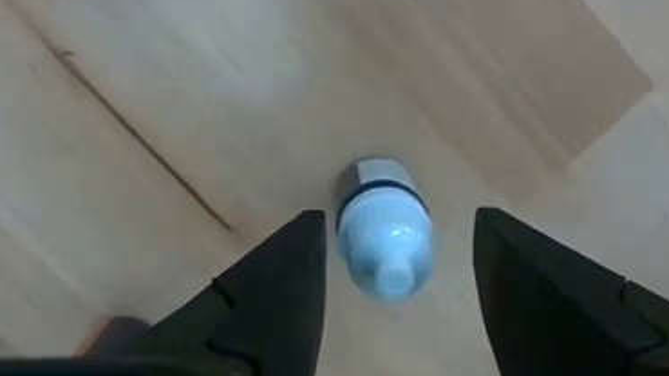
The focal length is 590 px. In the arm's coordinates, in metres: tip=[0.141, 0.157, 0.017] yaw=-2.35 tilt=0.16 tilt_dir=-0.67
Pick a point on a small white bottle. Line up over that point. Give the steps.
Small white bottle: at (378, 237)
Going straight down, the gripper lands at: (413, 239)
Error right in the image ≈ -0.006 m
Error up in the image ≈ 0.004 m
Image right, in the arm's axes = (cos(yaw), sin(yaw)) = (cos(-2.35), sin(-2.35)) = (-0.703, -0.711)
Image up, in the arm's axes = (-sin(yaw), cos(yaw)) = (0.711, -0.703)
Move = error right × image right + error up × image up = -0.006 × (-0.703, -0.711) + 0.004 × (0.711, -0.703) = (0.007, 0.001) m
New position = tip + move = (0.141, 0.157) + (0.007, 0.001) = (0.148, 0.158) m
Distance to move = √(0.007² + 0.001²) = 0.007 m
Lined up before the move (within 0.02 m)? 0.007 < 0.02, so yes
